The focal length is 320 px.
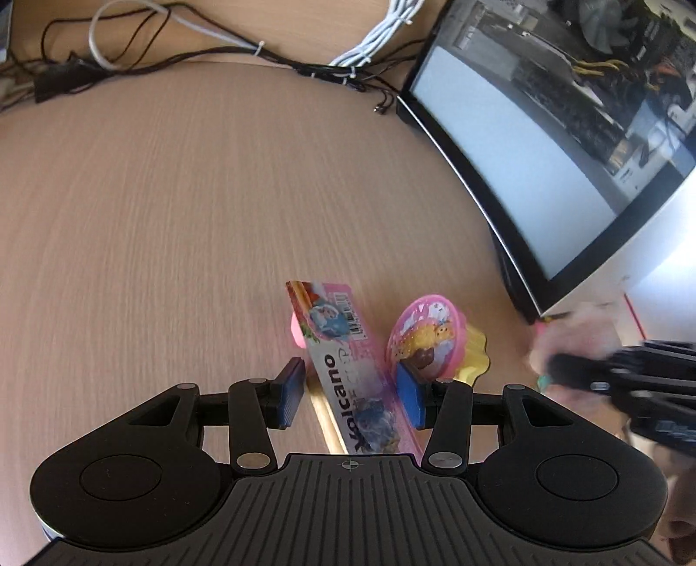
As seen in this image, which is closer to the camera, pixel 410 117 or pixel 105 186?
pixel 105 186

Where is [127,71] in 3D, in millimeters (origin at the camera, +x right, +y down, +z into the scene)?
(-305, -303, 281)

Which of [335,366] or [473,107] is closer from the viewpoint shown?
[335,366]

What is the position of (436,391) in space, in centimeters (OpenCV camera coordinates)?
(3.0, 3.3, 10.4)

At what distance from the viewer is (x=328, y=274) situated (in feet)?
0.710

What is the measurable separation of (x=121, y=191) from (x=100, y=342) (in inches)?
4.89

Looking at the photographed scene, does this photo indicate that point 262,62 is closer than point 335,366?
No

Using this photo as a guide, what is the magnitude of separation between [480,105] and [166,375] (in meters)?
0.349

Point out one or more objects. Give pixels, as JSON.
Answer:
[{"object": "pale wooden stick", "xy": [324, 413]}, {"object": "yellow toy cup", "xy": [471, 355]}]

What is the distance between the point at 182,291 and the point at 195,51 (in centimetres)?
41.1

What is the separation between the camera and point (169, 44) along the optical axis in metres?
0.310

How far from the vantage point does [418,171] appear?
0.331 meters

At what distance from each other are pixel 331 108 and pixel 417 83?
0.123 m

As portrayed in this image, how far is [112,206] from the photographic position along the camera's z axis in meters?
0.184

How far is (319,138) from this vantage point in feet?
1.009

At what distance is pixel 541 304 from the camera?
21.8 cm

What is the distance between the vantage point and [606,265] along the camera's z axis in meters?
0.172

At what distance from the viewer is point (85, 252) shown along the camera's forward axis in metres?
0.159
